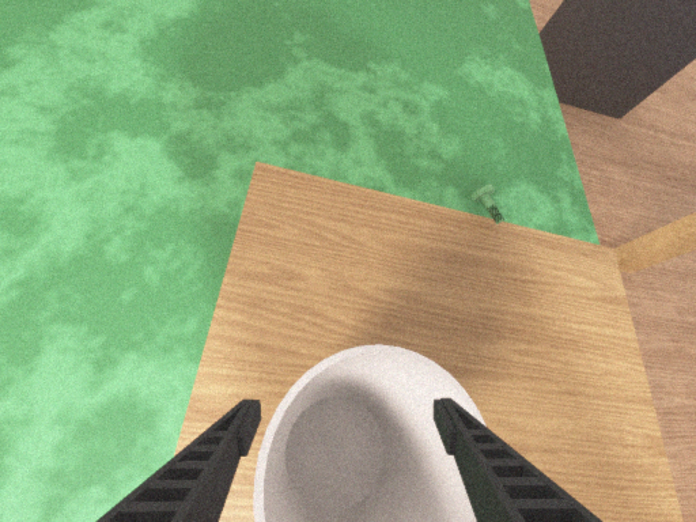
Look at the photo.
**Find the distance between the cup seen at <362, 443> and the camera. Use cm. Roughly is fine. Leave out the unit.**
20

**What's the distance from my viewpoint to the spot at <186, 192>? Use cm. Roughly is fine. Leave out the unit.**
24

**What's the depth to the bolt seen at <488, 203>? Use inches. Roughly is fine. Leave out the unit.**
11

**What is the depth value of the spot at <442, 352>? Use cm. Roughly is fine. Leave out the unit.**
24

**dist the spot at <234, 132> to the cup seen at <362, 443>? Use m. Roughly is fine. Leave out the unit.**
0.24

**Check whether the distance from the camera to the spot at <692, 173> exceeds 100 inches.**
no

